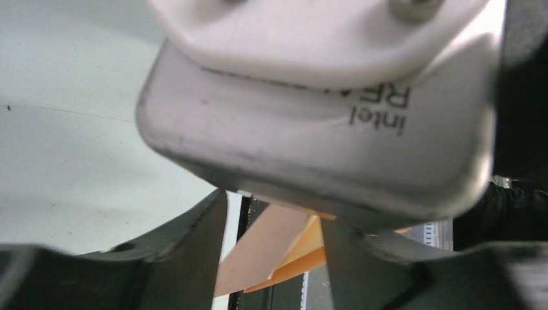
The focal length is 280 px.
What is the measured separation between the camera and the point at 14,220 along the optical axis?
12.42 inches

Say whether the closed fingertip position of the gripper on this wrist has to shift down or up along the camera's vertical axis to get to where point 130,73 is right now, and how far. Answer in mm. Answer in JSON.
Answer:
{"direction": "up", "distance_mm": 135}

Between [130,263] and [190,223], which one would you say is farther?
[190,223]

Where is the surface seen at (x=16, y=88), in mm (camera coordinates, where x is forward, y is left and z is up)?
(328, 309, 80)

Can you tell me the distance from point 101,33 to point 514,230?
107.0cm

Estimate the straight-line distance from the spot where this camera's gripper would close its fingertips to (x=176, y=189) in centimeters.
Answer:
29.5

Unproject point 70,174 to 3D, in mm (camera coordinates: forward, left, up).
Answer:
(345, 257, -23)

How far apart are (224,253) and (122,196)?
0.332m

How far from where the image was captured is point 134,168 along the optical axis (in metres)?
0.381

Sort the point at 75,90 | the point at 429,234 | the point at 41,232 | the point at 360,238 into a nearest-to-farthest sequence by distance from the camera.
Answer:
the point at 360,238, the point at 41,232, the point at 75,90, the point at 429,234

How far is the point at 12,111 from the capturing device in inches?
12.78

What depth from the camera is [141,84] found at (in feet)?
1.302

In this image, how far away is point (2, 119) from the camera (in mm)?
320

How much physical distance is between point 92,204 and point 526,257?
1.373 feet

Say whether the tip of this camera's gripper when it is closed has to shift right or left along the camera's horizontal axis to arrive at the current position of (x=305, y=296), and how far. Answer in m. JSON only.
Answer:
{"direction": "right", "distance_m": 0.053}

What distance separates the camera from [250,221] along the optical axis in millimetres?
452

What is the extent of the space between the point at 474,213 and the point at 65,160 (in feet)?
3.138

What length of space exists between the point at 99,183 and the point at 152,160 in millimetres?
71

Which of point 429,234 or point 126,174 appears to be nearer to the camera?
point 126,174

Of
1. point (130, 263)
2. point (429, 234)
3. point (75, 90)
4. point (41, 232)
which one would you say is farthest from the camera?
point (429, 234)

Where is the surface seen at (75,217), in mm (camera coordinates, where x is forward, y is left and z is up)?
(343, 250, -77)

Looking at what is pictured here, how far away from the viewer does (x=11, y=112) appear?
32.4 cm

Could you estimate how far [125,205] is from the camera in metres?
0.371

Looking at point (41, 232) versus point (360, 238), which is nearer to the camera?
point (360, 238)

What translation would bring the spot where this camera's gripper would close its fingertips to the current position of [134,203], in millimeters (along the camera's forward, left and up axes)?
(227, 191, -47)

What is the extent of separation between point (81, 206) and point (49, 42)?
0.212 meters

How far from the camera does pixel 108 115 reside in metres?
0.373
